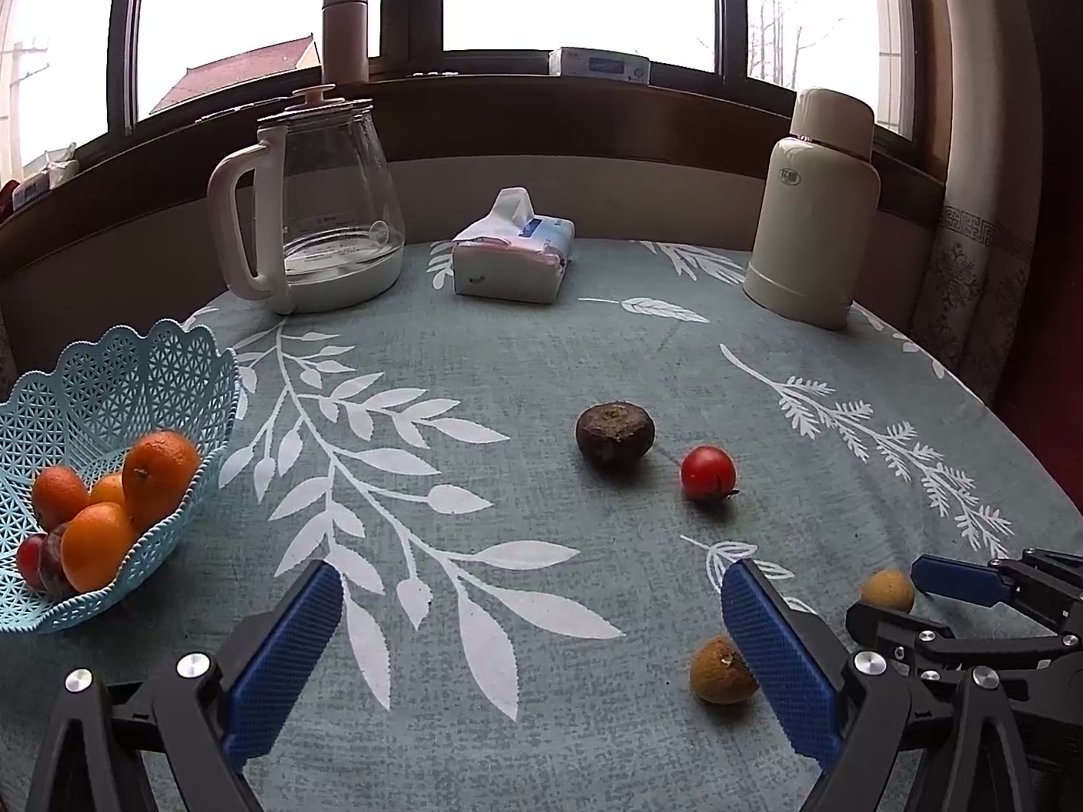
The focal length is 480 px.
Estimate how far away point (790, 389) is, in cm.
29.7
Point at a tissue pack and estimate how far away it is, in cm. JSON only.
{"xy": [509, 256], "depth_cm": 37.8}
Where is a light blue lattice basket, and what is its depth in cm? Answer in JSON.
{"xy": [128, 385], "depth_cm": 22.4}
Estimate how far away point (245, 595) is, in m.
0.165
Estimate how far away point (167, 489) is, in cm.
14.2
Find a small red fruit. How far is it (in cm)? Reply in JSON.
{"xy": [710, 475], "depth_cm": 20.9}
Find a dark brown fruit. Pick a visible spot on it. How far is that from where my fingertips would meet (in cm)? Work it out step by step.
Where the fingertips would meet: pixel (527, 556), depth ≈ 13.1 cm
Dark brown fruit: pixel (616, 433), depth ≈ 22.4 cm
Forward = object depth - fingertip depth = 22.4 - 13.1 = 9.3 cm
Right of the fingertips ≈ 4.2 cm
Down from the fingertips ≈ -3.5 cm
Total distance = sqrt(forward^2 + right^2 + down^2) = sqrt(9.3^2 + 4.2^2 + (-3.5)^2) = 10.8 cm
